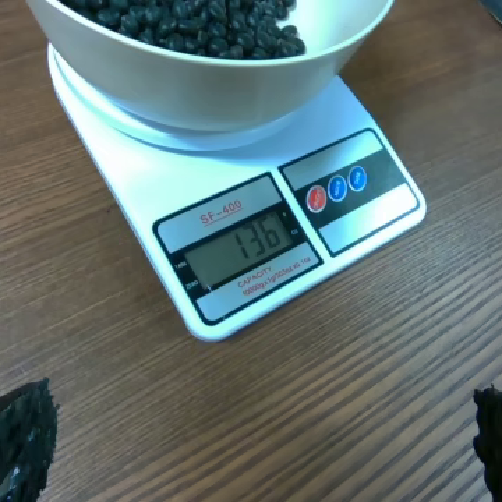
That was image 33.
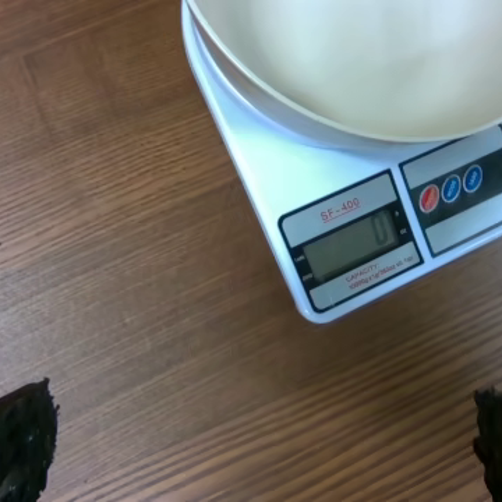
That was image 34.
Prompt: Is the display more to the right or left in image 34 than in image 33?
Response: Right

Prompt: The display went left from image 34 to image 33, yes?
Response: Yes

